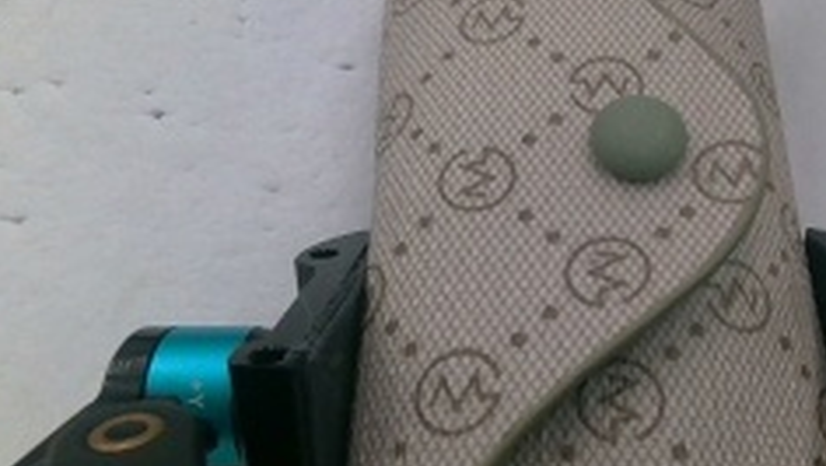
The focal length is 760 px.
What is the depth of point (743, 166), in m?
0.084
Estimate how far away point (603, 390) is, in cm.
7.9
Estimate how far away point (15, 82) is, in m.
0.133
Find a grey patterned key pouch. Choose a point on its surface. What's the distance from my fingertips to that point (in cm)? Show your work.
Where the fingertips would meet: pixel (593, 330), depth ~ 11.4 cm
Grey patterned key pouch: pixel (596, 429), depth ~ 7.8 cm
Forward = object depth - fingertip depth = 7.8 - 11.4 = -3.6 cm
Right of the fingertips ~ -0.3 cm
Down from the fingertips ~ 0.8 cm
Straight-line distance = sqrt(forward**2 + right**2 + down**2) = sqrt((-3.6)**2 + (-0.3)**2 + 0.8**2) = 3.7 cm
